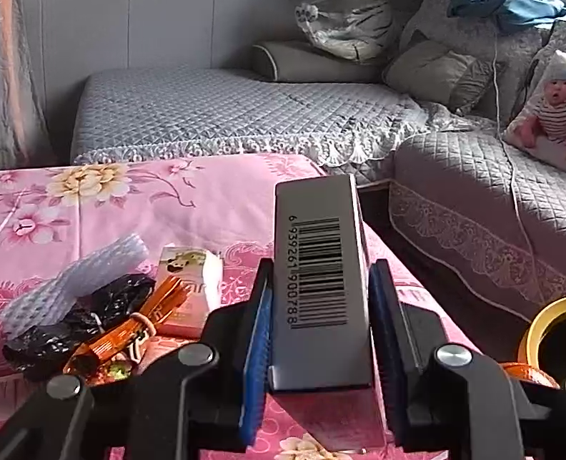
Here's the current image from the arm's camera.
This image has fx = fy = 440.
Prompt: Distance from the point at <259, 149> to the point at <462, 172>? (in centimeters) Tell me briefly.
Response: distance from the point at <462, 172> to the point at <259, 149> is roughly 54.5 cm

Prompt: What's the depth of the point at <246, 340> in this frame? (in centimeters) Tell me briefly.
Response: From where the picture was taken, the point at <246, 340> is about 8.8 cm away.

Prompt: Compute the depth of the point at <106, 52> in camera coordinates. (in centimeters) Tell me briefly.
Response: Along the camera's viewing axis, the point at <106, 52> is 172.7 cm out.

Prompt: Tell me how far it is between the point at <126, 226> and the point at <106, 52>. (in centimeters) Tell me briefly.
Response: As the crow flies, the point at <126, 226> to the point at <106, 52> is 154.6 cm.

Prompt: Is the point at <322, 282> less than 15 cm out from the lens? Return a boolean.
Response: True

Prompt: From this vantage point, how far off is the point at <259, 149>? (in centimeters) Tell me briefly.
Response: Along the camera's viewing axis, the point at <259, 149> is 116.4 cm out.

Prompt: From the camera, how far is the point at <462, 172>? (in centimeters) Tell me briefly.
Response: Seen from the camera, the point at <462, 172> lies at a depth of 108.7 cm.

